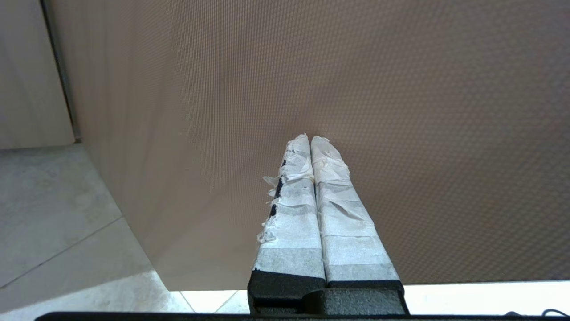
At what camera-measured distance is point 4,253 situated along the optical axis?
23.31 inches

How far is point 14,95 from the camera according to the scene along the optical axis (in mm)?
481

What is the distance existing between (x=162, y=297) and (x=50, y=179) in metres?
0.386

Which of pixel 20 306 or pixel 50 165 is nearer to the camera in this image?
pixel 20 306

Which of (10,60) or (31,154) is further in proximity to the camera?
(31,154)

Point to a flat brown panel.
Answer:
(356, 66)

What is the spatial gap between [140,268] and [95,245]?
11.4cm

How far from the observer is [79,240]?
0.662 meters

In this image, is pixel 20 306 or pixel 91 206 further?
pixel 91 206

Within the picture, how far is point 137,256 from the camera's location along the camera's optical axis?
27.94 inches

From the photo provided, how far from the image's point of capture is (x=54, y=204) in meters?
0.663

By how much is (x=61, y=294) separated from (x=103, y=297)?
7.9 centimetres

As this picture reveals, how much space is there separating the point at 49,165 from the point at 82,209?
5.21 inches

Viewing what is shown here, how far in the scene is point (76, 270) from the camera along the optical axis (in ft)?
2.099

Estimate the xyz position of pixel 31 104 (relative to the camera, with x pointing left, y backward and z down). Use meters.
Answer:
(0.455, -0.511, -0.110)

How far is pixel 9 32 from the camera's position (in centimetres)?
37.6

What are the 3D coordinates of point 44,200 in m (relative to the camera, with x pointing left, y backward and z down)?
(0.555, -0.656, 0.081)

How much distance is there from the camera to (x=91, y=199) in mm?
704
